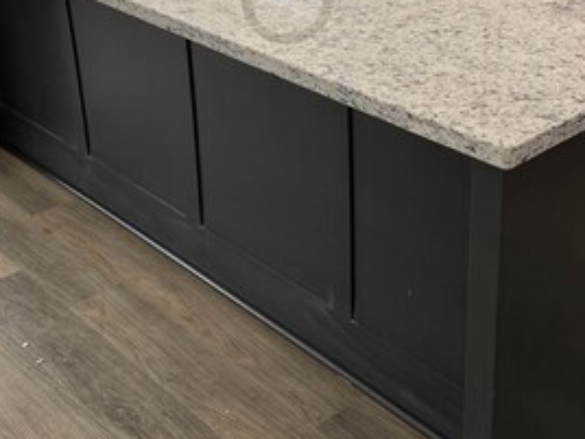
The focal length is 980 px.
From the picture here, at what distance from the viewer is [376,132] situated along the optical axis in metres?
1.71

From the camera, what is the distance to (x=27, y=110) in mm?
2991

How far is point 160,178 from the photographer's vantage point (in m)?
2.46

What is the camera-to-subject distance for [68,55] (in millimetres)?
2601

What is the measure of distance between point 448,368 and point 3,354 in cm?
106

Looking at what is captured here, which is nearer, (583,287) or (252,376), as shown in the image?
(583,287)

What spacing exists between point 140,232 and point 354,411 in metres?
0.89

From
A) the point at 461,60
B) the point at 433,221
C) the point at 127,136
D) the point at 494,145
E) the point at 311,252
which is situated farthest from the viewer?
the point at 127,136

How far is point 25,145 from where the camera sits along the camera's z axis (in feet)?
10.2

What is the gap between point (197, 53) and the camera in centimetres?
210

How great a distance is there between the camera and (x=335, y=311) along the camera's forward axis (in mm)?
2058

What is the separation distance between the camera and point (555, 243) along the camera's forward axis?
137 centimetres

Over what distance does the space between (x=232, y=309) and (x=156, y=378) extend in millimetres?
280

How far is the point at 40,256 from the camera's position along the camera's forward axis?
2.67 metres

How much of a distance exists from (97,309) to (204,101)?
0.63m

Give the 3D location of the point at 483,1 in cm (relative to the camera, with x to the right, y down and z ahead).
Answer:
(32, -36, 158)

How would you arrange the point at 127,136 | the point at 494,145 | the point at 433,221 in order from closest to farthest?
the point at 494,145 < the point at 433,221 < the point at 127,136

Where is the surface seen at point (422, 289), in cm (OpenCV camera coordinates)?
(24, 12, 178)

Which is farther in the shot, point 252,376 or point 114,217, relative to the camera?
point 114,217

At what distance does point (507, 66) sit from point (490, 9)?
0.25m

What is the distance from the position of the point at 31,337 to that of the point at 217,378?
482 mm

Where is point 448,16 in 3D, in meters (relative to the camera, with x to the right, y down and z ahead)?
(0.25, -0.32, 1.51)
